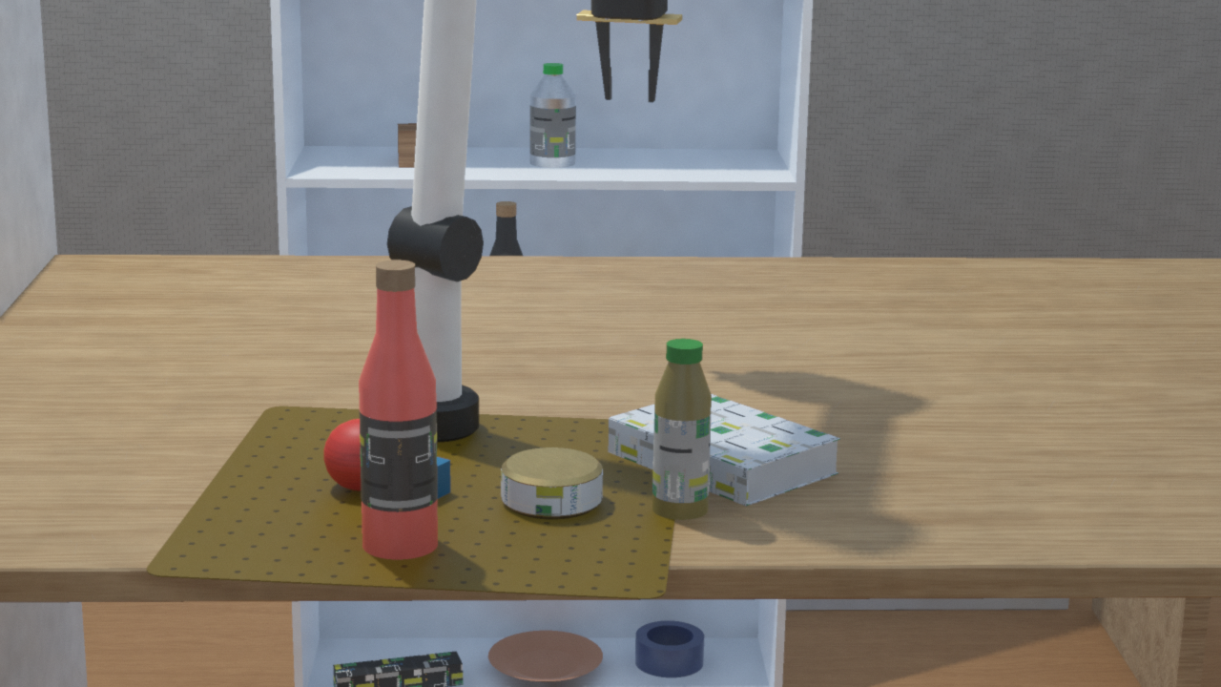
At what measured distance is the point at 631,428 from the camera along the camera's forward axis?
177.5 cm

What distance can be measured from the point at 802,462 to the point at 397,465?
0.379 meters

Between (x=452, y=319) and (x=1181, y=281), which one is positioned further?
(x=1181, y=281)

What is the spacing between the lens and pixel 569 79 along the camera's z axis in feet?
10.005

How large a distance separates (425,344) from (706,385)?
0.303 metres

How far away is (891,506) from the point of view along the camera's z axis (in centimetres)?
169.2

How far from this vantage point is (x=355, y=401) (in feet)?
6.343

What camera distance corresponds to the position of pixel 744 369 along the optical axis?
2.047m

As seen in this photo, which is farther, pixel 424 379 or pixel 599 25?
pixel 599 25

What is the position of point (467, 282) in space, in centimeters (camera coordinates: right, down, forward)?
(-16.8, -7.1, 234.9)

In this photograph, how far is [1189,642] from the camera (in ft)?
9.899

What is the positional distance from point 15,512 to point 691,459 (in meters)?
0.560

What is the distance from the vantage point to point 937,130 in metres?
4.696

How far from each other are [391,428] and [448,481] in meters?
0.176

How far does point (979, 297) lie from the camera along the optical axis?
232.2cm

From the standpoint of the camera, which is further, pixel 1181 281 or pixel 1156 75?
pixel 1156 75

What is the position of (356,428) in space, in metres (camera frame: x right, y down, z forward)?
(-0.215, 0.072, 1.684)

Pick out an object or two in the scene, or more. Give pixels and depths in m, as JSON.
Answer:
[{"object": "can", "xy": [551, 483], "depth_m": 1.638}]
